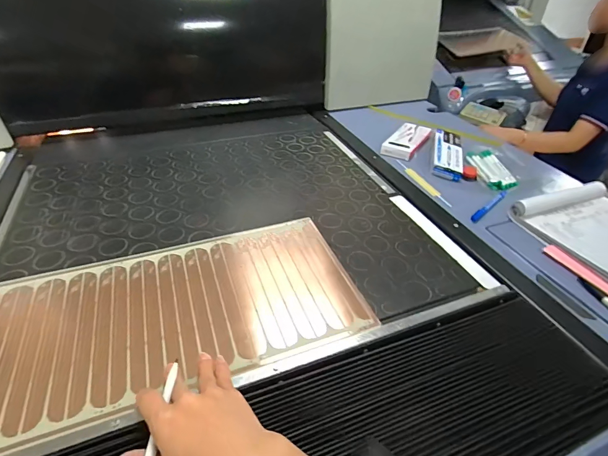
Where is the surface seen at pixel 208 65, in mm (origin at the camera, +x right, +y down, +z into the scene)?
(-453, -775, 1672)

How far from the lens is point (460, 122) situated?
3.399ft

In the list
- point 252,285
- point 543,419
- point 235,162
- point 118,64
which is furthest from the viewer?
point 118,64

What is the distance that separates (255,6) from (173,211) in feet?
4.34

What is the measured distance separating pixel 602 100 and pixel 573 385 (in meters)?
1.29

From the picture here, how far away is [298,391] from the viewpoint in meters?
0.38

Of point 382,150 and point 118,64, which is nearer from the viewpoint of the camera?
point 382,150

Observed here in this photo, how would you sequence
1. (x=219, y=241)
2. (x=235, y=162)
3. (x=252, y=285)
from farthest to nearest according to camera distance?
1. (x=235, y=162)
2. (x=219, y=241)
3. (x=252, y=285)

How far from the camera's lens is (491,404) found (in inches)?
14.97

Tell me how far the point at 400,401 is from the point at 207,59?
170.6 cm

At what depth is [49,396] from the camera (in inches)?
14.57

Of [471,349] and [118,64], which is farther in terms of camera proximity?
[118,64]

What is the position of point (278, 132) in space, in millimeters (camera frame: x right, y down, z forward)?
(-67, -254, 937)

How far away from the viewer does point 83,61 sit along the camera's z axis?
1.47m

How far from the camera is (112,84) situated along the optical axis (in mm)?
1573

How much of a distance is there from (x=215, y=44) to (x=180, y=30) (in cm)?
15.6

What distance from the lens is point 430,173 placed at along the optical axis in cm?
80.0

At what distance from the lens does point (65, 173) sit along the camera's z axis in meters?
0.74

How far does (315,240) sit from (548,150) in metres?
1.32

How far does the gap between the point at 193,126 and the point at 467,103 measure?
124.5 centimetres

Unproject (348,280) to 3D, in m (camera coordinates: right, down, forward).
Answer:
(0.065, 0.077, 0.515)

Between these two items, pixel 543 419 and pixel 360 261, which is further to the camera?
pixel 360 261

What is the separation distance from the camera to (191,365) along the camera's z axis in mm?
402
